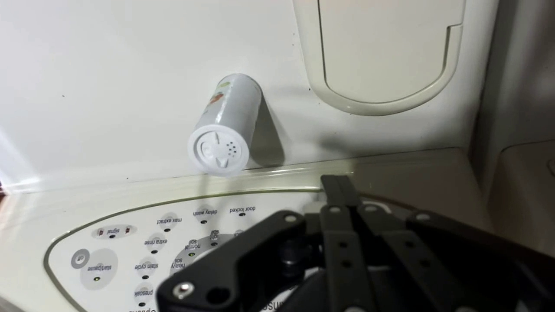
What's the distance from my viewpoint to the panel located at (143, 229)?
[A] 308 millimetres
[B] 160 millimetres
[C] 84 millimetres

A

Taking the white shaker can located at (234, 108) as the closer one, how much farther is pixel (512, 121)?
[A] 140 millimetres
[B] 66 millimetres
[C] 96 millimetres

B

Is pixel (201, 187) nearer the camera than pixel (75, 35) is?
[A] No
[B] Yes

A

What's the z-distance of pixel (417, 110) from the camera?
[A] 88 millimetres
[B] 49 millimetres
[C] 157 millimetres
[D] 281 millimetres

D

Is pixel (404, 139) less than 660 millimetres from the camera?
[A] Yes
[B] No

A

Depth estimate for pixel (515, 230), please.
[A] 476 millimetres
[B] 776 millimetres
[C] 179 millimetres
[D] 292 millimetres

D

